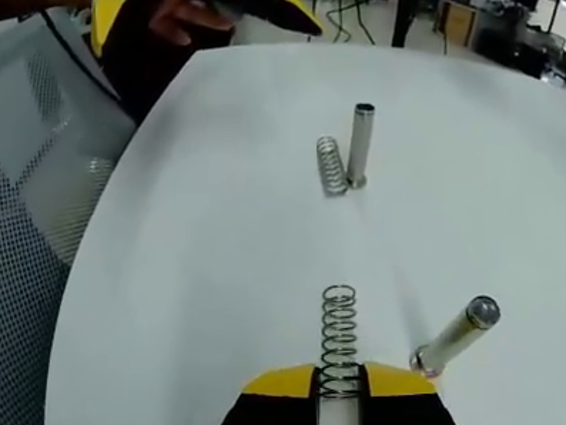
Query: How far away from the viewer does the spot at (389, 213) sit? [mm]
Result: ~186 millimetres
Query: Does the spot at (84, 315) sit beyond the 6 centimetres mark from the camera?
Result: yes
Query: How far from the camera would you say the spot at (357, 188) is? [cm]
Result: ~20.4 centimetres
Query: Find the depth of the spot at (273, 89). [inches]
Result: ~13.2 inches
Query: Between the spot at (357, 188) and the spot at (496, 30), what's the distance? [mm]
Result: ~5249 millimetres
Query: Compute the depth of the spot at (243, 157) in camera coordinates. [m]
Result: ~0.235 metres
